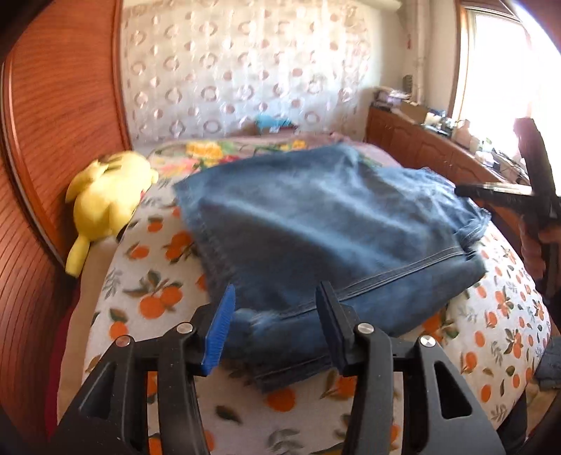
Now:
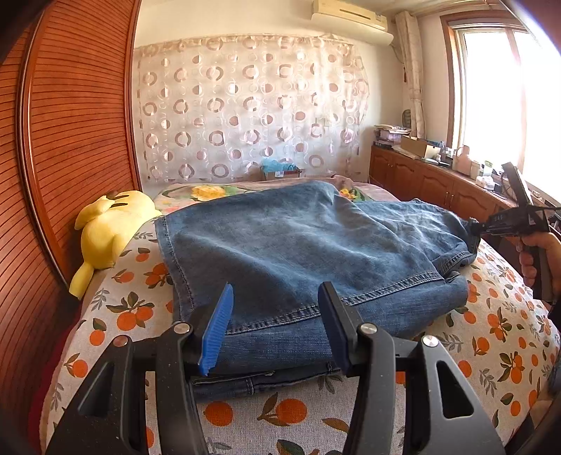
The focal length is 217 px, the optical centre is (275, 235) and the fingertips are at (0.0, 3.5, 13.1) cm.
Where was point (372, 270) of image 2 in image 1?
[409, 242]
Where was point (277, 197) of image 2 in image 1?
[304, 159]
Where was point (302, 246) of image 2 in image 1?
[340, 213]
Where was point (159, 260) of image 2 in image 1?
[175, 229]
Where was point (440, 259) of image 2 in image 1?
[459, 234]
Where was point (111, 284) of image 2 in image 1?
[124, 261]
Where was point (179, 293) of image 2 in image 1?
[214, 269]
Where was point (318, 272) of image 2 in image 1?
[361, 242]
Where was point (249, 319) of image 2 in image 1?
[304, 298]
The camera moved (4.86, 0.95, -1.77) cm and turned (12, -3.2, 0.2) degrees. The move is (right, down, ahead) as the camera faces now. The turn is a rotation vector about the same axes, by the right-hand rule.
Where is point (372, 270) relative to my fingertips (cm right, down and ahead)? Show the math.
Match in image 1: (409, 242)
Lens distortion: too large to triangulate
Estimated depth ≈ 18.0 cm
Right of the camera ≈ 8.8 cm
Down from the camera ≈ 3.2 cm
From the fingertips = (right, down, depth) − fingertips = (8.8, 3.2, 18.0) − (0.0, 3.5, 13.1) = (8.8, -0.3, 4.9) cm
If I closed now, would that point be between the fingertips? no
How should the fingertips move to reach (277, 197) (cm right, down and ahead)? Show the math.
Match in image 1: (304, 159)
Lens distortion: small
Corrected for the turn = (304, 159) rotated by (-12, 3.2, -0.2) degrees = (315, 207)
Disparity in x = 315 − 277 = 38 px
Pixels from centre = 315 − 275 = 40 px
Depth = (focal length × move right − pixels from centre × move ahead) / disparity = (217 × 4.86 − 40 × (-1.77)) / 38 = (1054.62 − (-70.8)) / 38 = 1125.42 / 38 = 29.6 cm
Right of the camera = (x − centre x) × depth / focal length = (277 − 275) × 29.6 / 217 = 0.3 cm
Down from the camera = (y − centre y) × depth / focal length = (197 − 235) × 29.6 / 217 = -5.2 cm
From the fingertips = (right, down, depth) − fingertips = (0.3, -5.2, 29.6) − (0.0, 3.5, 13.1) = (0.3, -8.7, 16.5) cm
If I closed now, would that point be between the fingertips? no
